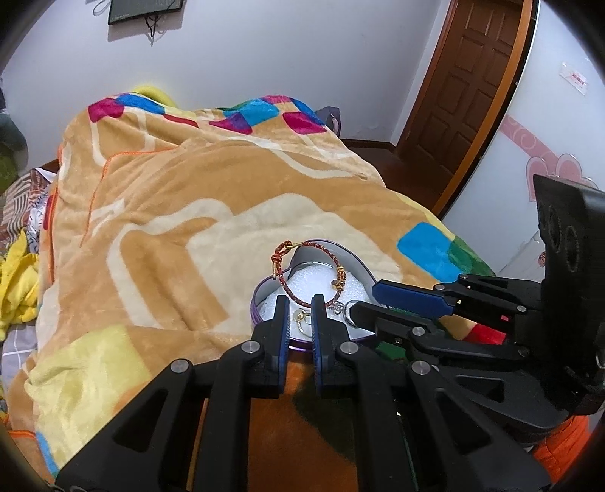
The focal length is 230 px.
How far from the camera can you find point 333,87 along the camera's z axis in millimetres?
1355

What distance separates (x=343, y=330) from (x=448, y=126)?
2.000 metres

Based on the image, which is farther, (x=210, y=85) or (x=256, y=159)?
(x=210, y=85)

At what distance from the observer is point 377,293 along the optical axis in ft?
0.510

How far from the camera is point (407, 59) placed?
1318 mm

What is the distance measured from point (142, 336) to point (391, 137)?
238.6 cm

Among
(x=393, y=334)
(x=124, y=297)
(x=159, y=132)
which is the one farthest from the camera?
(x=159, y=132)

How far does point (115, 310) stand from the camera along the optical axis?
0.133 m

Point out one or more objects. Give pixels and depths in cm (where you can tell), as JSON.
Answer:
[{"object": "wooden door", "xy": [464, 87], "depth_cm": 114.0}, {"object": "gold ring", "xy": [303, 316]}]

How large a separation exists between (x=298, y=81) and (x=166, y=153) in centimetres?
128.7

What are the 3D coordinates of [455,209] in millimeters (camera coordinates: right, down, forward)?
(831, -188, 1059)

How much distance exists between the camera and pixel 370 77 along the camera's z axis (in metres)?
1.376

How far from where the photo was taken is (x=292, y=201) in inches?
10.48

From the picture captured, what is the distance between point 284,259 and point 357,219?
0.132 metres

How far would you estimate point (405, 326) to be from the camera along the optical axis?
113 mm

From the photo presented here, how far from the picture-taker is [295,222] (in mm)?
253

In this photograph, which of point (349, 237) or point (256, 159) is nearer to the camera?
point (349, 237)

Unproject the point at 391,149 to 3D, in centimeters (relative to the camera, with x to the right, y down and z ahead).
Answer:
(87.8, -93.1, 204.9)
